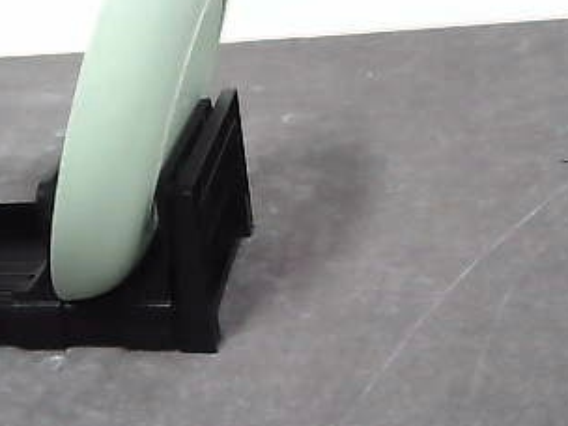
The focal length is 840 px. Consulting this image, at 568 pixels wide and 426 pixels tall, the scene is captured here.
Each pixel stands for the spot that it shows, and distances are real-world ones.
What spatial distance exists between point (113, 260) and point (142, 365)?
0.056 metres

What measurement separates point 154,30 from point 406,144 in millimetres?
278

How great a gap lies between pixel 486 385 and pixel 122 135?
0.167 m

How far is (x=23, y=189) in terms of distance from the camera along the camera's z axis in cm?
53.2

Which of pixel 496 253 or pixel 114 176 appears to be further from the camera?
pixel 496 253

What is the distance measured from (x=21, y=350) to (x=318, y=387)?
0.457 feet

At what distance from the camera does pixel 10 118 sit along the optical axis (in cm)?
64.9

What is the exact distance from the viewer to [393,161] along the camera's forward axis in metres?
0.517

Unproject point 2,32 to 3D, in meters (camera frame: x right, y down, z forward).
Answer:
(-0.263, -0.168, 0.799)

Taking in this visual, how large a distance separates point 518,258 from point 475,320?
5.5cm

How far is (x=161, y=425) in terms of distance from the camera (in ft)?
1.051

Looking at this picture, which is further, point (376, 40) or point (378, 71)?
point (376, 40)

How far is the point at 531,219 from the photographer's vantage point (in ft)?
1.437

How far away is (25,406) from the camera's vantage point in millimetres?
338

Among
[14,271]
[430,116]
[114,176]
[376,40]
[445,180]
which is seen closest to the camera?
[114,176]

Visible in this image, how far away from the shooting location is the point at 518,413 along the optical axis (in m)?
0.310

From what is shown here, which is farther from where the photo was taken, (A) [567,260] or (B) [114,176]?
(A) [567,260]

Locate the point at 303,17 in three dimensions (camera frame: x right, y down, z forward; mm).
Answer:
(16, -170, 763)

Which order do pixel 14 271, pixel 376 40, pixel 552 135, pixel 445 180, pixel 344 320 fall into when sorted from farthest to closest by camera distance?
1. pixel 376 40
2. pixel 552 135
3. pixel 445 180
4. pixel 14 271
5. pixel 344 320

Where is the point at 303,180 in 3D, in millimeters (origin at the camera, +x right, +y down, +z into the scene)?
(12, -19, 507)

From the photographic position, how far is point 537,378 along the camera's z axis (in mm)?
328

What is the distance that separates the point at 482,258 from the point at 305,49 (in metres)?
0.369

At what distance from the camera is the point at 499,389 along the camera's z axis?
12.72 inches
